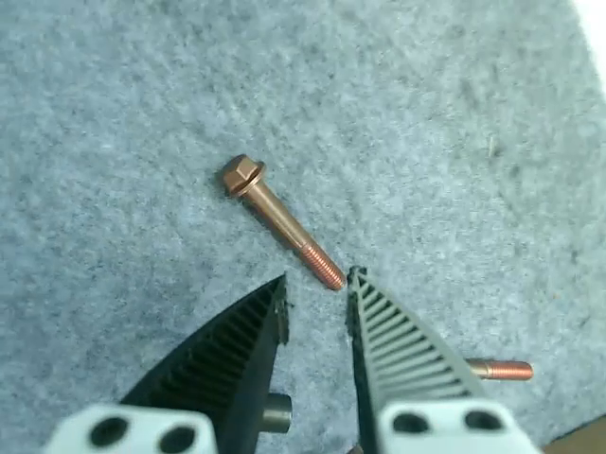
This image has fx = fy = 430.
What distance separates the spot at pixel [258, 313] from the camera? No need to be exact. roughly 110 millimetres
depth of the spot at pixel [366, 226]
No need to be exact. roughly 196 millimetres
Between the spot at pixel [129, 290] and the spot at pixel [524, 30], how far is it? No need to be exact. roughly 203 millimetres
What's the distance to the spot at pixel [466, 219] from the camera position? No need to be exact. roughly 203 millimetres
